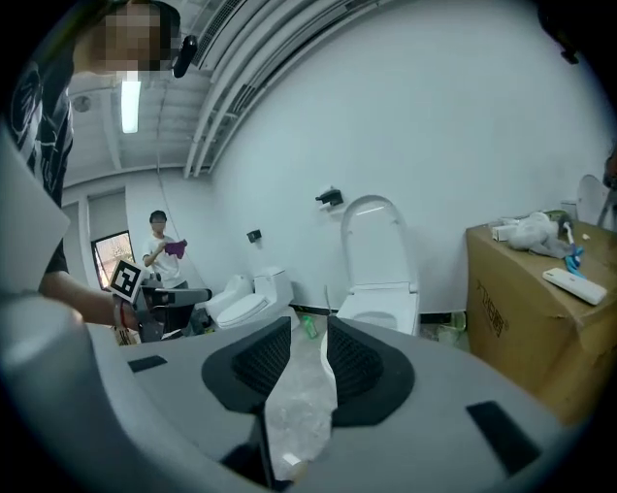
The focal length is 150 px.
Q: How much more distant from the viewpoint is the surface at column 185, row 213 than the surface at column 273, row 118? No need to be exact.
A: 77 centimetres
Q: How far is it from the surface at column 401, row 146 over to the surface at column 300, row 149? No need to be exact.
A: 79 centimetres
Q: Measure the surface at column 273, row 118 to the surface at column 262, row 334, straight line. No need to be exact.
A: 176 centimetres
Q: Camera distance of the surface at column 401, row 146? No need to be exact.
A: 69 centimetres
